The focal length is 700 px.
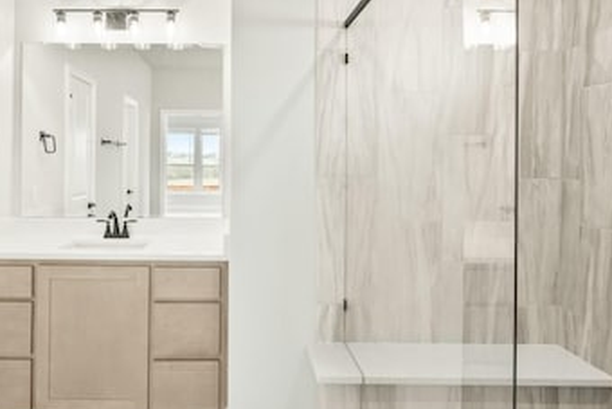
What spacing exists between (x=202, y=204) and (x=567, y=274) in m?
3.03

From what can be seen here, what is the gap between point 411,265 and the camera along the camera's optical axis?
2.05 metres

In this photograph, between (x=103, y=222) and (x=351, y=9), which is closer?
(x=351, y=9)

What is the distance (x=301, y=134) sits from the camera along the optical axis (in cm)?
333

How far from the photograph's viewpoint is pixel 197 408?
11.4 feet

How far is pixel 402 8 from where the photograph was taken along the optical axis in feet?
6.92

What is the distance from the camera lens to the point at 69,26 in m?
3.94

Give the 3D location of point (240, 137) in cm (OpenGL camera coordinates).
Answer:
(-31, 32, -330)

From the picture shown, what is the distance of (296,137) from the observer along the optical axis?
10.9ft

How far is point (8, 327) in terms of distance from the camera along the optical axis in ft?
11.3

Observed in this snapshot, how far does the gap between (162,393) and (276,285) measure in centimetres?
78

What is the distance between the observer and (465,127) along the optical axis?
148 centimetres

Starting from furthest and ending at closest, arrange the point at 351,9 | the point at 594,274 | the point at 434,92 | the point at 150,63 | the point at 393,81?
the point at 150,63 → the point at 351,9 → the point at 393,81 → the point at 434,92 → the point at 594,274

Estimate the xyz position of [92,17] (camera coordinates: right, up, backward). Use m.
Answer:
(-1.23, 1.08, -3.94)

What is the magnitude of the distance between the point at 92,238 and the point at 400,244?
2335mm

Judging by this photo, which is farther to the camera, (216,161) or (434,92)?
(216,161)

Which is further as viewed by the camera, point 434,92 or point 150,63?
point 150,63

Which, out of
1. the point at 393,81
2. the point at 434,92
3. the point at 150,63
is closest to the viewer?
the point at 434,92

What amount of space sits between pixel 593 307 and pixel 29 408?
121 inches

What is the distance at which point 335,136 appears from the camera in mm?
3298

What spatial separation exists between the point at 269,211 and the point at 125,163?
111 cm

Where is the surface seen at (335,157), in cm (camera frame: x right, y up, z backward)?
(14, 22, -332)

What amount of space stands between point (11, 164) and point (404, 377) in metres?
2.79
